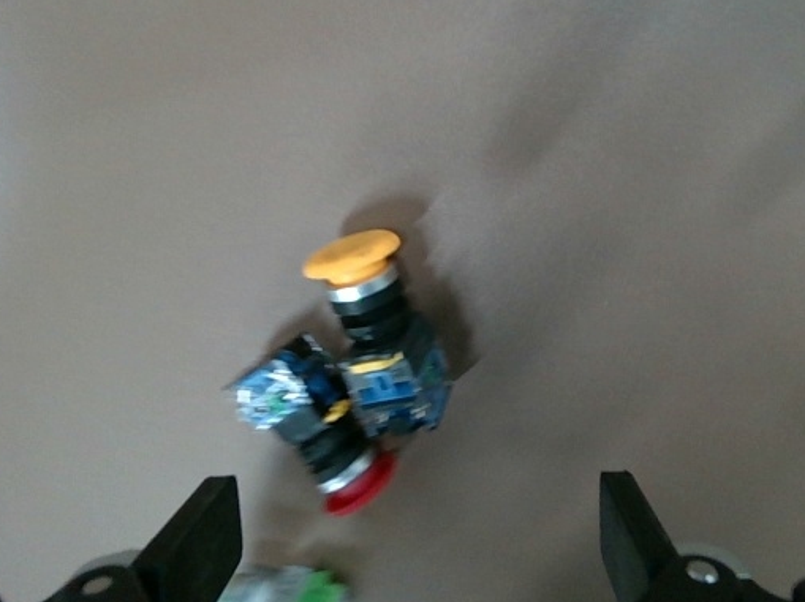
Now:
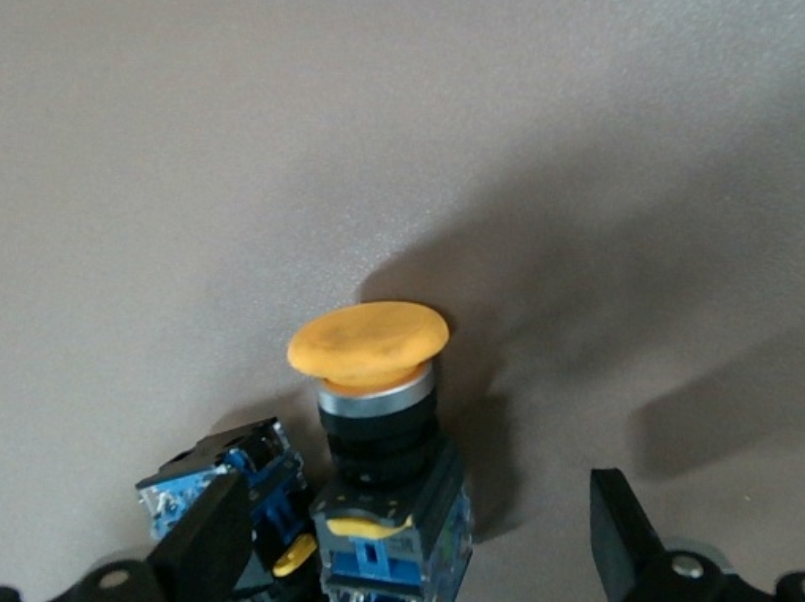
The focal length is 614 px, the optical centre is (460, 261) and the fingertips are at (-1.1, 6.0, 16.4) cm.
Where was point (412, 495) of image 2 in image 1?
[399, 342]
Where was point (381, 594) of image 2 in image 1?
[394, 409]
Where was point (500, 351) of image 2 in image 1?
[438, 249]
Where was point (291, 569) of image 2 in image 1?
[337, 417]
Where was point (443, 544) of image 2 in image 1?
[427, 374]
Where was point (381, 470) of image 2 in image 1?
[377, 330]
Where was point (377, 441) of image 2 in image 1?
[369, 312]
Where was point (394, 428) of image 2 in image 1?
[379, 303]
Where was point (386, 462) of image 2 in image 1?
[378, 324]
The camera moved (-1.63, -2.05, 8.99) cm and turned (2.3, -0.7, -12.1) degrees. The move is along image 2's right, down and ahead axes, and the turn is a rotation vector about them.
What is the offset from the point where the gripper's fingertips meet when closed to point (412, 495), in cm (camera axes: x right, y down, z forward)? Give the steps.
Match in image 1: (399, 342)
Lens distortion: small
Corrected for the turn = (399, 342) rotated by (-2.3, 0.7, 12.1) degrees = (388, 353)
Disparity in y = 353 - 495 = -142 px
Pixels from centre = 353 - 261 = 92 px
Depth = (focal length * move down - pixels from centre * move ahead) / disparity = (614 * (-2.05) - 92 * 8.99) / (-142) = (-1258.7 - 827.08) / (-142) = -2085.78 / (-142) = 14.7 cm
Right of the camera = (x - centre x) * depth / focal length = (412 - 460) * 14.7 / 614 = -1.1 cm
Down from the camera = (y - centre y) * depth / focal length = (495 - 261) * 14.7 / 614 = 5.6 cm
Offset = (right, down, depth) - fingertips = (-1.1, 5.6, 14.7) - (-1.1, 6.0, 16.4) = (0.0, -0.4, -1.7) cm
Is that point where the fingertips would close? yes
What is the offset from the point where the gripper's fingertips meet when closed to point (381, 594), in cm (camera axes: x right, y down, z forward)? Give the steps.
Match in image 1: (394, 409)
Lens distortion: small
Corrected for the turn = (394, 409) rotated by (-2.3, 0.7, 12.1) degrees = (369, 418)
Disparity in y = 418 - 594 = -176 px
Pixels from centre = 418 - 261 = 157 px
Depth = (focal length * move down - pixels from centre * move ahead) / disparity = (614 * (-2.05) - 157 * 8.99) / (-176) = (-1258.7 - 1411.43) / (-176) = -2670.13 / (-176) = 15.2 cm
Right of the camera = (x - centre x) * depth / focal length = (381 - 460) * 15.2 / 614 = -2.0 cm
Down from the camera = (y - centre y) * depth / focal length = (594 - 261) * 15.2 / 614 = 8.2 cm
Offset = (right, down, depth) - fingertips = (-2.0, 8.2, 15.2) - (-1.1, 6.0, 16.4) = (-0.9, 2.2, -1.2) cm
Is that point where the fingertips would close? no
